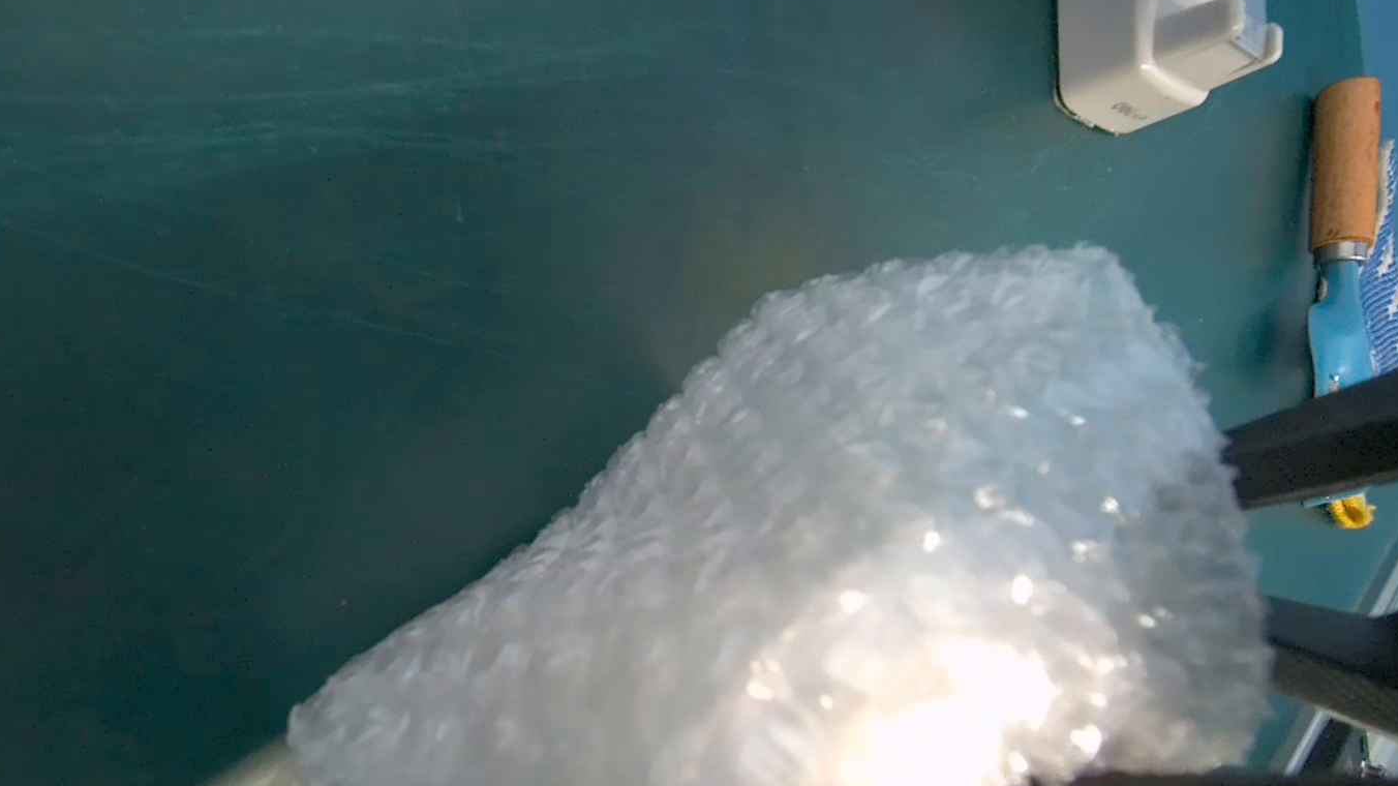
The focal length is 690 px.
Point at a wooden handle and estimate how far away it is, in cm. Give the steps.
Location: (1351, 103)
Edge pixels: (1343, 240), (1349, 80)
Span in pixels = sqrt((1349 - 1343)^2 + (240 - 80)^2) = 160 px
True span ≈ 7.1 cm
Depth = focal length * true span / span in pixels = 690 * 7.1 / 160 = 30.6 cm
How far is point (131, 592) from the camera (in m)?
0.100
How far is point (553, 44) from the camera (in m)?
0.131
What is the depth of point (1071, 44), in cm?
21.4
